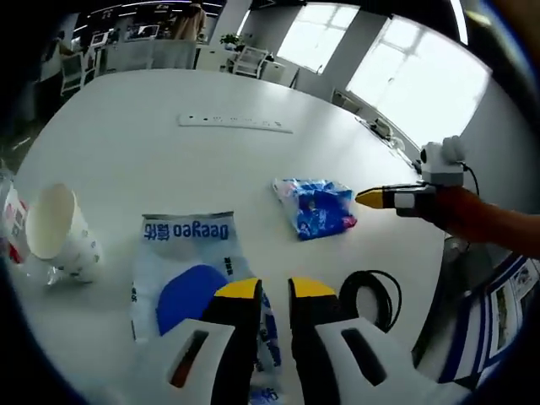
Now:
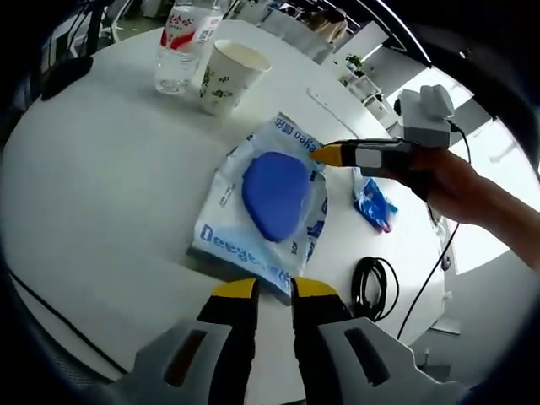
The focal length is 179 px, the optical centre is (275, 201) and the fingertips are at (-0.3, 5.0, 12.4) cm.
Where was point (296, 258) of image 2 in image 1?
[266, 373]
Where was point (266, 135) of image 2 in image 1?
[147, 266]
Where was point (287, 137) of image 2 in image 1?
[170, 244]
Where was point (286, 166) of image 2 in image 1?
[193, 283]
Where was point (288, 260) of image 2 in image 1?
[261, 380]
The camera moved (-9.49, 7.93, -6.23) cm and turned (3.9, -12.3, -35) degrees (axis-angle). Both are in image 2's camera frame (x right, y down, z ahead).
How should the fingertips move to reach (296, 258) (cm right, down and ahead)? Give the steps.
Same point in image 1: (266, 373)
Lens distortion: too large to triangulate
Depth by eye: about 16.3 cm
Right of the camera: about 2.0 cm
Down from the camera: about 5.5 cm
Offset = (right, down, depth) - fingertips = (2.0, 5.5, 16.3) - (-0.3, 5.0, 12.4) = (2.3, 0.5, 3.9) cm
Between the fingers? no
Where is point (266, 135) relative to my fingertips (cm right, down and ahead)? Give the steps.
Same point in image 1: (147, 266)
Lens distortion: too large to triangulate
Depth by eye: about 20.7 cm
Right of the camera: about -1.1 cm
Down from the camera: about -8.0 cm
Offset = (right, down, depth) - fingertips = (-1.1, -8.0, 20.7) - (-0.3, 5.0, 12.4) = (-0.8, -13.0, 8.3) cm
Between the fingers? no
